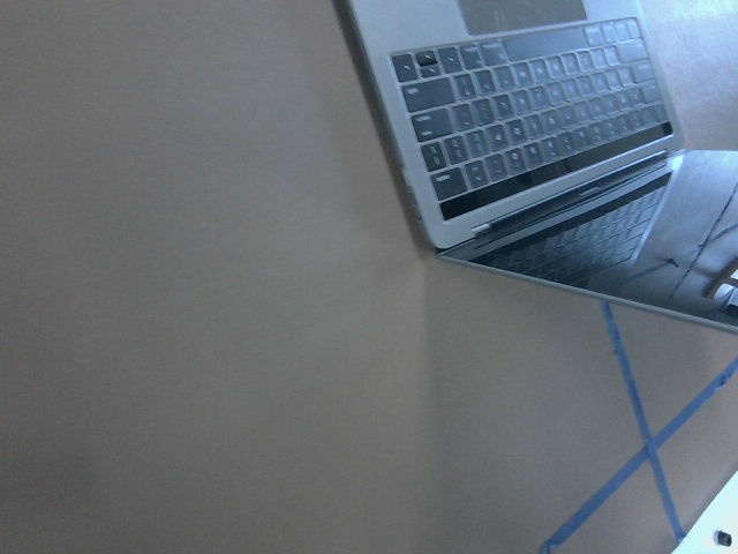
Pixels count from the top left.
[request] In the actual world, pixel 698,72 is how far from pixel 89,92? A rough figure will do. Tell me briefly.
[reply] Roughly 0.54m.
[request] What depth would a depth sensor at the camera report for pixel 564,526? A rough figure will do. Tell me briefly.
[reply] I'd say 0.36m.
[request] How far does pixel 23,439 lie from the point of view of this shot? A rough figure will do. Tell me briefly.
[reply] It's about 0.21m away.
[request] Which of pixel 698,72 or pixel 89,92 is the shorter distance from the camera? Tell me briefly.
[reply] Pixel 89,92.
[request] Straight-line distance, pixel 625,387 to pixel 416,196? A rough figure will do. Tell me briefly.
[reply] About 0.23m.
